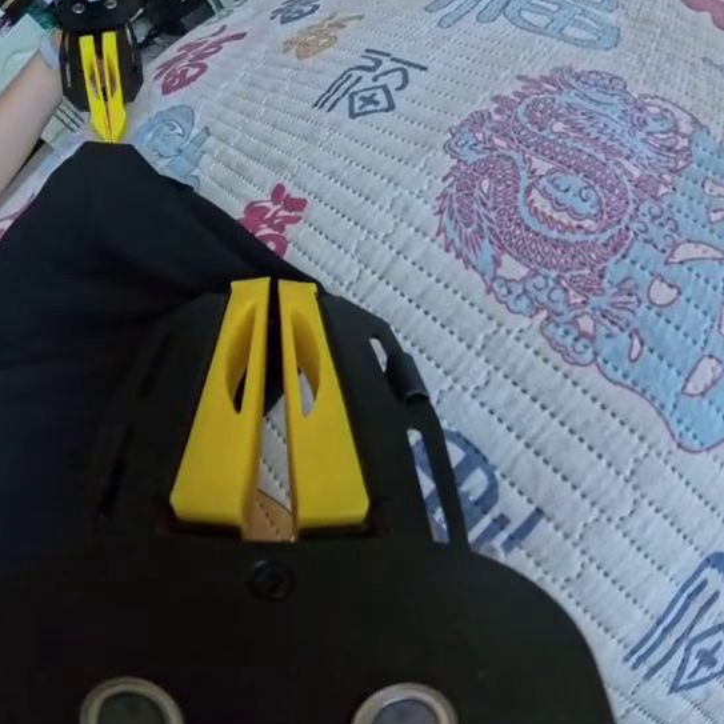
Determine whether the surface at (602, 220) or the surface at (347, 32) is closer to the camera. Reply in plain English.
Looks like the surface at (602, 220).
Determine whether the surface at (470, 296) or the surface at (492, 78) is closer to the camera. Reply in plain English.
Looks like the surface at (470, 296).
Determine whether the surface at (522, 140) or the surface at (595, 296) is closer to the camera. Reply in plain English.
Looks like the surface at (595, 296).
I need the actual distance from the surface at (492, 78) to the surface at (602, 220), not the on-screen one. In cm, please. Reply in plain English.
It comes to 11.2 cm.
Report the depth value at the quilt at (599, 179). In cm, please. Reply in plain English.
Approximately 14.9 cm.
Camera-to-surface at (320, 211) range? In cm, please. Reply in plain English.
The camera is 18.6 cm from the surface at (320, 211).
